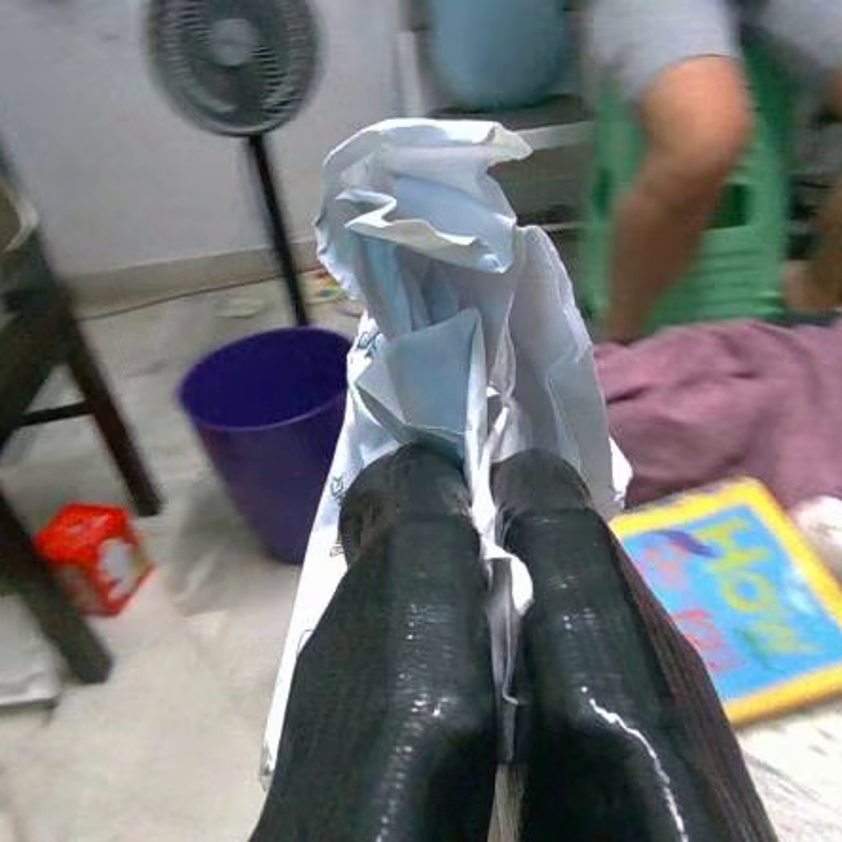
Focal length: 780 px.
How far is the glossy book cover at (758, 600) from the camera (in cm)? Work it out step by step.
Actual span ≈ 16.7 cm
Endpoints: (692, 493), (820, 701)
Span in the image = √((820 − 692)² + (701 − 493)²) = 244 px
Distance = focal length × actual span ÷ span in the image = 780 × 16.7 ÷ 244 = 53.4 cm
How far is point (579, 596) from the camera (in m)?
0.06
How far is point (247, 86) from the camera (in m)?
1.09
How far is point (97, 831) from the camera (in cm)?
86.8
